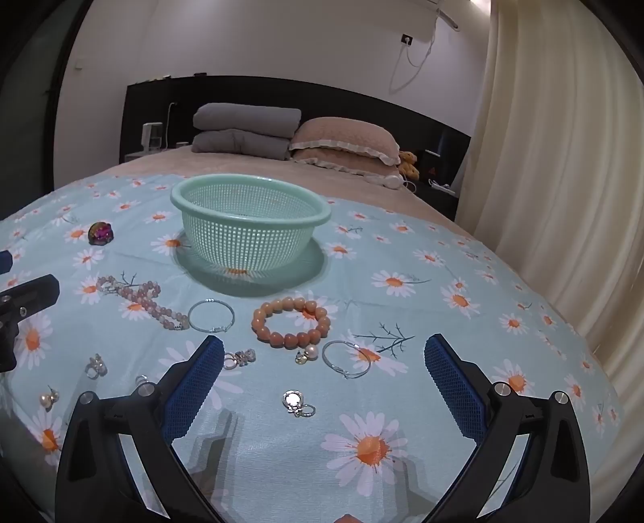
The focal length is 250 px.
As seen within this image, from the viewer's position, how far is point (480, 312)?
0.976 feet

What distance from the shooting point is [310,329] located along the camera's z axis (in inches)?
8.97

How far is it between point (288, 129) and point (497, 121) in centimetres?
134.7

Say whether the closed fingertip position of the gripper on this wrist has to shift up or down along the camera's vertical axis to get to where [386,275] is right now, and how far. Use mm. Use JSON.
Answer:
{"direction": "up", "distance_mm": 25}

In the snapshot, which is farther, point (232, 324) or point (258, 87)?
point (258, 87)

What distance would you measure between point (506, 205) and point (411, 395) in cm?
144.8

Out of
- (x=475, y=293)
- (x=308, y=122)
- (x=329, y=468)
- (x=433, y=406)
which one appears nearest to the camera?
(x=329, y=468)

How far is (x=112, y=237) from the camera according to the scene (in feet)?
0.88

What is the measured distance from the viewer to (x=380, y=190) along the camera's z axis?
1.03 meters

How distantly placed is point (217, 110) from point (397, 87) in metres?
1.31

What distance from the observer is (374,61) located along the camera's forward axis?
4.475 feet

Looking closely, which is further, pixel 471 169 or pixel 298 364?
pixel 471 169

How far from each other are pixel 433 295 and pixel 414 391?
172 mm

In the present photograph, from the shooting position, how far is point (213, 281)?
0.25m

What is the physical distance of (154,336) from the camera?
0.546 ft

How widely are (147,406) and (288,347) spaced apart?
0.508 feet

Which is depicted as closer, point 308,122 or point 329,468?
point 329,468

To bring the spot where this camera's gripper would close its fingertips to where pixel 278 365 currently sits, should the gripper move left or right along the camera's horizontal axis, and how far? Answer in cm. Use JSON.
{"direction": "left", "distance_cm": 3.4}

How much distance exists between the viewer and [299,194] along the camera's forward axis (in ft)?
1.22

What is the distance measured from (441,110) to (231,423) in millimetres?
2229

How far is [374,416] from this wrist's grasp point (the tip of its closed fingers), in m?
0.08

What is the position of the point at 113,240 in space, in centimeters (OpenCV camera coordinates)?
(-29.9, -4.0, 26.2)

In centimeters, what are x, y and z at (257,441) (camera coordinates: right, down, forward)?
(-3.9, 10.6, 12.1)

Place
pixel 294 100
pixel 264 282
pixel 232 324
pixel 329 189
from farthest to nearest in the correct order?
1. pixel 294 100
2. pixel 329 189
3. pixel 264 282
4. pixel 232 324

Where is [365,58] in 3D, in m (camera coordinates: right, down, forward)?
(0.334, -1.578, 1.354)

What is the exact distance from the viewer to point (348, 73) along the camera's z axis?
141.5cm

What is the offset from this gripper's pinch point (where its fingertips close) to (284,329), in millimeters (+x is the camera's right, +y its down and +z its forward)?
(-35, 20, 91)
